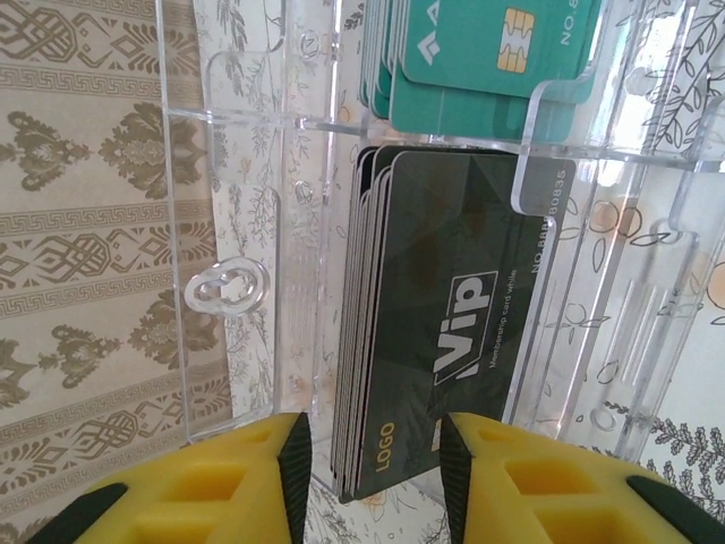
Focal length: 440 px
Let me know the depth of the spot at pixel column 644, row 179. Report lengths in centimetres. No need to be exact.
about 12 centimetres
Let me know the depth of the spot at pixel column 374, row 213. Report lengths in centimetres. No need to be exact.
about 9 centimetres
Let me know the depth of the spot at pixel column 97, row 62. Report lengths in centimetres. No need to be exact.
about 29 centimetres
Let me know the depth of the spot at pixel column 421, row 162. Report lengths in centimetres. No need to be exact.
about 8 centimetres
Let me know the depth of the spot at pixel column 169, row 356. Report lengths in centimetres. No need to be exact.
about 36 centimetres
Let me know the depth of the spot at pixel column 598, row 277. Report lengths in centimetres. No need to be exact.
about 13 centimetres
